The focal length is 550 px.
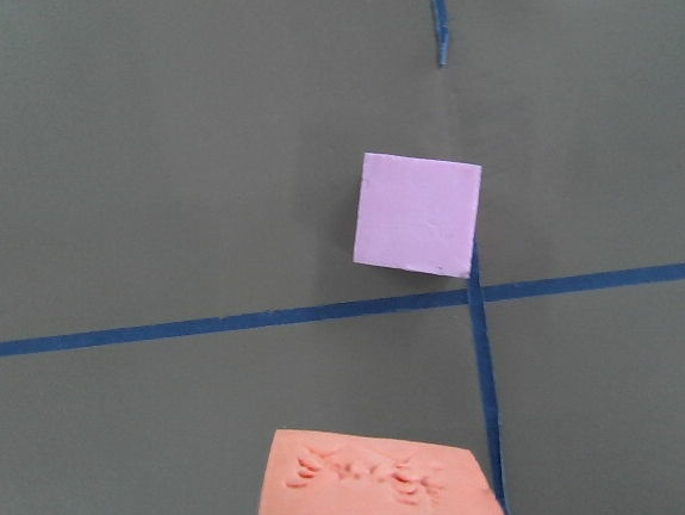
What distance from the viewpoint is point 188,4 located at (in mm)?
364

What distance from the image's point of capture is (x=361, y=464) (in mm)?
141

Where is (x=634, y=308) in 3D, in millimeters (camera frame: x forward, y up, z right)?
(349, -32, 182)

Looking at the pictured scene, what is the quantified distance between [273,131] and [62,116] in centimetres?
14.4

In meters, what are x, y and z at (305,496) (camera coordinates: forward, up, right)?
(0.126, -0.055, -0.008)

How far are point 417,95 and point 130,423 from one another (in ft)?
0.946

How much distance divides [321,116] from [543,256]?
0.168 metres

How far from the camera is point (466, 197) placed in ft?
0.971

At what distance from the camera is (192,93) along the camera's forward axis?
365 mm

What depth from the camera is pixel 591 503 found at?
13.86 inches

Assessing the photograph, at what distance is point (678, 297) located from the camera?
34.7 cm

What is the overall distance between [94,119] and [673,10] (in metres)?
0.376

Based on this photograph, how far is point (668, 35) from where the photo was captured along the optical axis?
345 mm

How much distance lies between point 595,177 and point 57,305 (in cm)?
36.2

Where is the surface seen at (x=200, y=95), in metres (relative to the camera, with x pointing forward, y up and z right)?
(0.365, 0.106, -0.093)

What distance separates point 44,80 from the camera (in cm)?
37.1

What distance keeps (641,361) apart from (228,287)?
26.7 cm

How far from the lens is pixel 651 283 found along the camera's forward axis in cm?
34.8
